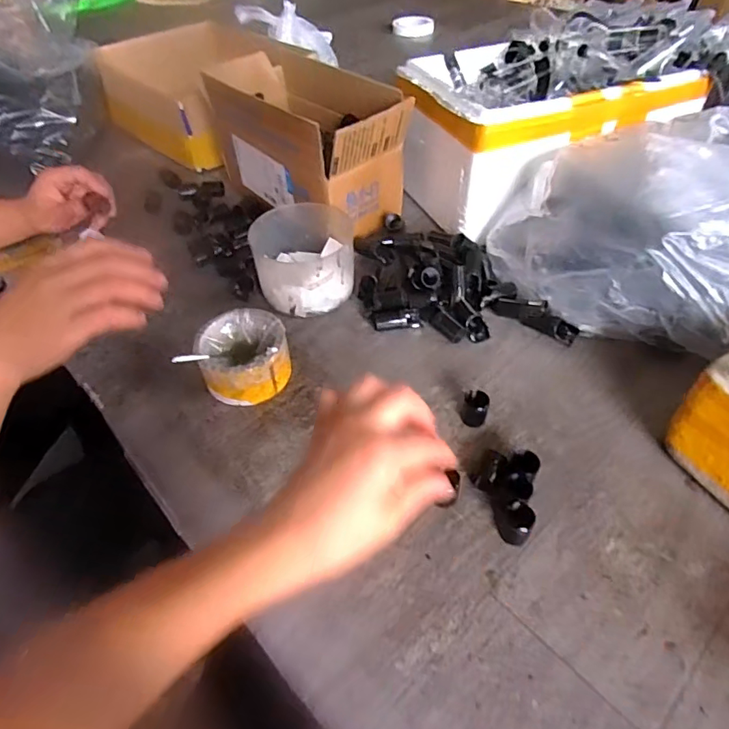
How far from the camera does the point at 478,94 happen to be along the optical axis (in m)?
0.64

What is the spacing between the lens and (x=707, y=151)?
430mm

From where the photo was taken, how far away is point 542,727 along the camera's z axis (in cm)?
30.6

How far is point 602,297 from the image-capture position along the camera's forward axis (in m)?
0.48

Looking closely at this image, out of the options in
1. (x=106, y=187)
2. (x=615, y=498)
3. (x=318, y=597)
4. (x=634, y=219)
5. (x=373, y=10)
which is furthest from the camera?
(x=373, y=10)

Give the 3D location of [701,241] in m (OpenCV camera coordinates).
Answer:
(0.286, -0.105, 0.422)

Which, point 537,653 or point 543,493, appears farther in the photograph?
point 543,493

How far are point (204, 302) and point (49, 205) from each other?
216 millimetres

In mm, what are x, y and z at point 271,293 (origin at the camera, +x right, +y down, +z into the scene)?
(-104, -79, 556)

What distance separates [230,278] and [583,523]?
457 millimetres

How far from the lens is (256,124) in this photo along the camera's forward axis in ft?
1.97

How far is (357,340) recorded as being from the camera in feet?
1.75

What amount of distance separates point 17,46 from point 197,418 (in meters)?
0.79

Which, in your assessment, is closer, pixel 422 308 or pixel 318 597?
pixel 318 597

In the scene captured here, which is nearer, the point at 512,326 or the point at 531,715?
the point at 531,715

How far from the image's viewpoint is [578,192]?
0.49m

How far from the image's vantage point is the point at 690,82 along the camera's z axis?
58.2 cm

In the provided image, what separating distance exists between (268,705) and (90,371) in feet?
1.23

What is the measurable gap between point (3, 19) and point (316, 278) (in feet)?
2.52

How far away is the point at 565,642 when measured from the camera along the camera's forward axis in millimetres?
336

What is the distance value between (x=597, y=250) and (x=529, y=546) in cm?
27.6

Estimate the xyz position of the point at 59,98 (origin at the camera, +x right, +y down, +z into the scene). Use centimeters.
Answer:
(-48.1, -41.9, 78.4)

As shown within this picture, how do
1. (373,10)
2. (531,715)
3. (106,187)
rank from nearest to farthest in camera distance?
(531,715) < (106,187) < (373,10)
